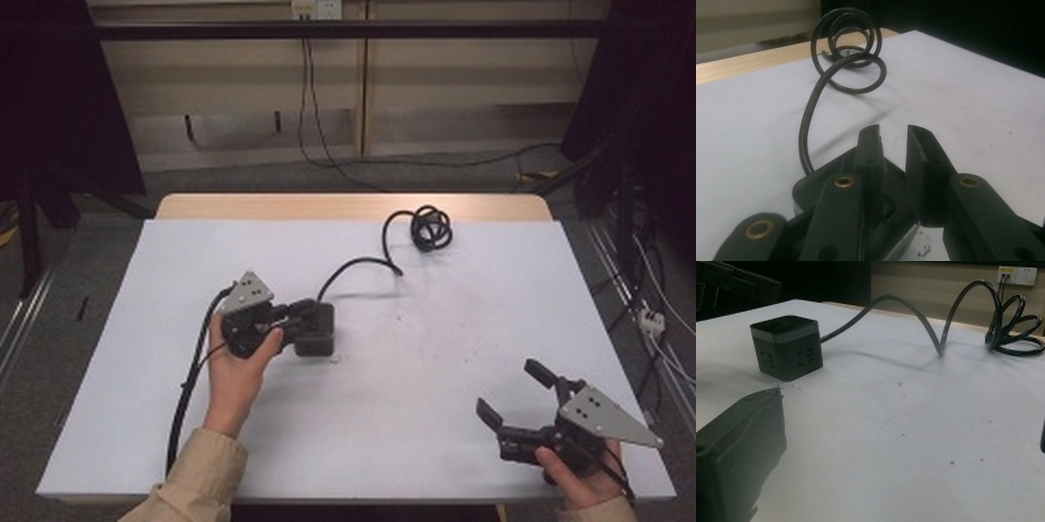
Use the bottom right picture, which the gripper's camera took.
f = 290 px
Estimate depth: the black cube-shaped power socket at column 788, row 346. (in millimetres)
I'd estimate 302 millimetres.
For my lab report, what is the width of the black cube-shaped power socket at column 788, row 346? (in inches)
Looks like 2.9 inches.
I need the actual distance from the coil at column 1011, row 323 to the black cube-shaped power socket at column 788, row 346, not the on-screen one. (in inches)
About 11.5 inches apart.
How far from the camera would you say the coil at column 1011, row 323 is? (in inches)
Approximately 15.2 inches.
